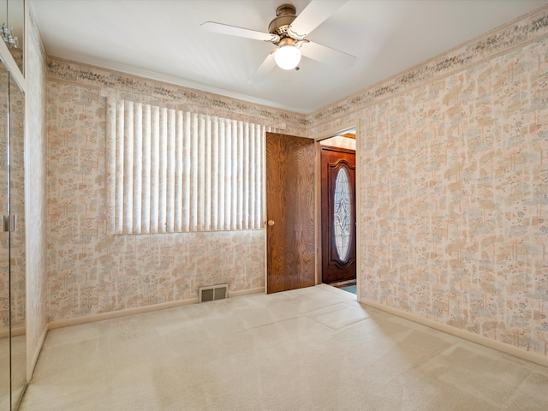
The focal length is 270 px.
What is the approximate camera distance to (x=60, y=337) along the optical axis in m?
2.41

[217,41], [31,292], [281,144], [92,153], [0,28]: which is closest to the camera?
[0,28]

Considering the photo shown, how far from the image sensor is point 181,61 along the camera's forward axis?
269 centimetres

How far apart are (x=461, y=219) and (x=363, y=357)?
1.50 metres

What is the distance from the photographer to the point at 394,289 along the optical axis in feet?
9.77

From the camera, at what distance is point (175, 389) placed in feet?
5.60

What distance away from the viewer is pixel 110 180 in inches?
111

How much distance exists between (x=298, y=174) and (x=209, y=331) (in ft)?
7.89

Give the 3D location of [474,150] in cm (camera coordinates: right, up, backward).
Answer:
(176, 49, -234)

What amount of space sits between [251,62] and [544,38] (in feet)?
7.74

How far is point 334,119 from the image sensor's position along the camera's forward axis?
3811mm

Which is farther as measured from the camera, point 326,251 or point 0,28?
point 326,251

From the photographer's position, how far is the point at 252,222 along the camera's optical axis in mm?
3732

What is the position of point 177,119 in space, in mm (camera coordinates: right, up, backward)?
(-1153, 1030, -3193)

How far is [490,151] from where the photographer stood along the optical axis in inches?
88.5

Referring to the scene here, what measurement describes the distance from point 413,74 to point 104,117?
3.31 meters

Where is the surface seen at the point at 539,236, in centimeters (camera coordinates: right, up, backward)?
(198, -23, -199)

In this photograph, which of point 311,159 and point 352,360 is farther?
point 311,159

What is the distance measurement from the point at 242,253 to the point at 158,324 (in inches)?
52.4

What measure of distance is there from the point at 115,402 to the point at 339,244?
3686 millimetres

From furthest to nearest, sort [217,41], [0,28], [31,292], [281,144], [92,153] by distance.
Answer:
[281,144], [92,153], [217,41], [31,292], [0,28]

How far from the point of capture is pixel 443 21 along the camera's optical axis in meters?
2.12

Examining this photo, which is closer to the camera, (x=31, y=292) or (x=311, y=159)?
(x=31, y=292)
